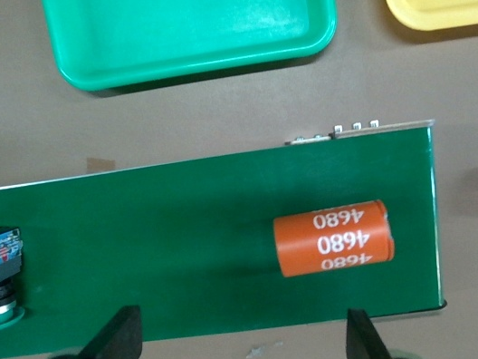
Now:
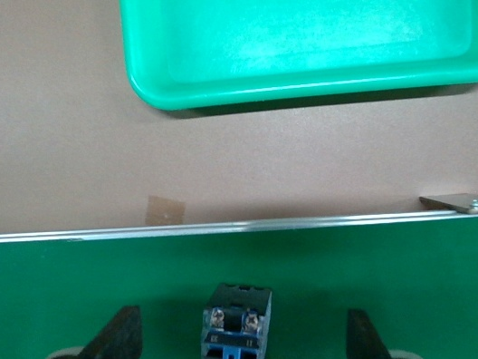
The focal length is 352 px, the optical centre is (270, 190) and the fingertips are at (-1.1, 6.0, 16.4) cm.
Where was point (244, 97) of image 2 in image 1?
[149, 77]
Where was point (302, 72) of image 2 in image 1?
[190, 56]
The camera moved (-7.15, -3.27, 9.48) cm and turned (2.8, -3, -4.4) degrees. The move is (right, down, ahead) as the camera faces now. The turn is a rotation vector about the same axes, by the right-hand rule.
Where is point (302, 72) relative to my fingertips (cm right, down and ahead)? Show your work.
Match in image 1: (190, 56)
Lens distortion: small
Without the rotation = (190, 56) rotated by (-2.8, 3, 4.4) degrees = (220, 72)
Parallax in x = 220 - 302 = -82 px
Pixels from centre = 220 - 270 = -50 px
Depth = (focal length × move right - pixels from centre × move ahead) / parallax = (352 × (-7.15) - (-50) × 9.48) / (-82) = (-2516.8 - (-474)) / (-82) = -2042.8 / (-82) = 24.9 cm
Right of the camera = (x - centre x) × depth / focal length = (302 - 270) × 24.9 / 352 = 2.3 cm
Down from the camera = (y - centre y) × depth / focal length = (72 - 190) × 24.9 / 352 = -8.3 cm
From the fingertips = (right, down, depth) - fingertips = (2.3, -8.3, 24.9) - (-1.1, 6.0, 16.4) = (3.4, -14.3, 8.5) cm
Between the fingers? no
